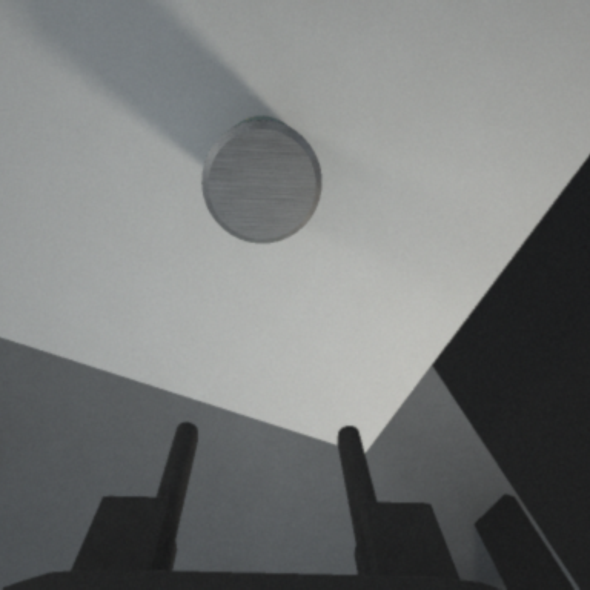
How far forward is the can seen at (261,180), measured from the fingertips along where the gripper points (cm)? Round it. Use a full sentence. The can seen at (261,180) lies ahead of the gripper tips, along the gripper axis, by 11 cm.
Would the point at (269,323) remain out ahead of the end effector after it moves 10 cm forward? yep
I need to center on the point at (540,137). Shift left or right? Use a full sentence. To line up with the point at (540,137), the gripper must shift right.
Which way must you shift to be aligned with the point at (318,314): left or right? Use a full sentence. For alignment with the point at (318,314), the direction of travel is right.
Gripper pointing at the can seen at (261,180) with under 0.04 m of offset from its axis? nope
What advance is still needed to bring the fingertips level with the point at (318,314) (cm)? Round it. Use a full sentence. In the pointing direction, the distance still to close between the jaws and the point at (318,314) is 24 cm.
